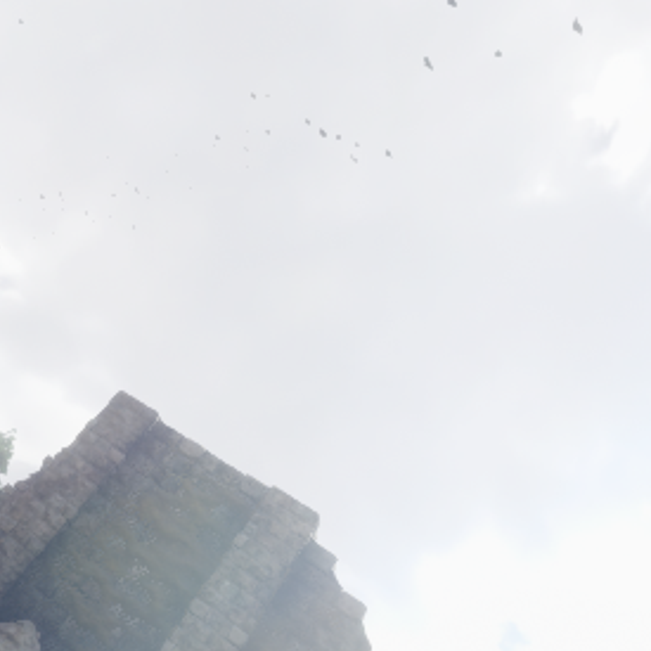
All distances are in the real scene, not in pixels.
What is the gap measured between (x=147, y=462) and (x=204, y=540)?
7.90 feet

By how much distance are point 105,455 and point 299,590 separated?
5467 mm

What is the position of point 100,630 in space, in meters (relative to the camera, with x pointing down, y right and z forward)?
(6.22, -4.79, 16.39)

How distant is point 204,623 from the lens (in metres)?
16.5

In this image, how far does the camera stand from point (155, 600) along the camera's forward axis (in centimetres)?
1690

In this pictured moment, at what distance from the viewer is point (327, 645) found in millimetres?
16912

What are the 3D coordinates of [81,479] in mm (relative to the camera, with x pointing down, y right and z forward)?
(3555, -5878, 18098)

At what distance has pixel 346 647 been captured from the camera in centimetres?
1694

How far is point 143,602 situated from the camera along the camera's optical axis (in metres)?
16.8

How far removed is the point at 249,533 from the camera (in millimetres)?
17730

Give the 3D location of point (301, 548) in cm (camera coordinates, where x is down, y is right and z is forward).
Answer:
(481, -68, 1777)

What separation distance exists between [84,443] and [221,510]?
3.74m

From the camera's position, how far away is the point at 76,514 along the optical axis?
17.7m

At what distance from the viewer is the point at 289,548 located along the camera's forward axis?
17.7m

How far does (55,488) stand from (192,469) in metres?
3.24

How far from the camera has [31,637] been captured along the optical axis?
14276 millimetres

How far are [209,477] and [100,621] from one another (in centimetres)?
392
